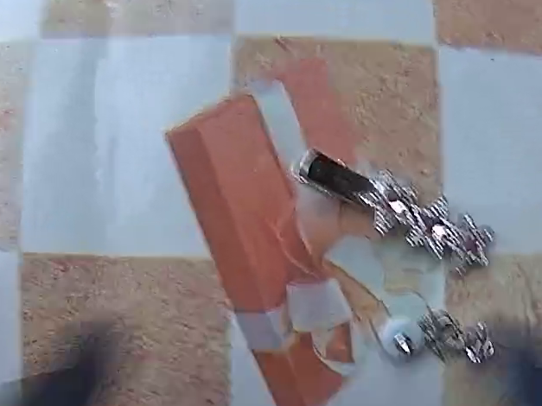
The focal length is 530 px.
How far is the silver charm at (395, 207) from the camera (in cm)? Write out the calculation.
Physical size ≈ 1.7 cm
Edges: (381, 235), (408, 184)
Apparent size = √((408 - 381)² + (235 - 184)²) = 58 px
Depth = focal length × physical size / apparent size = 530 × 1.7 / 58 = 15.5 cm
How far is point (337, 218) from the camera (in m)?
0.155
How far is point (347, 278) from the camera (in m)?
0.153
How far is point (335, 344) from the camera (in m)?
0.150
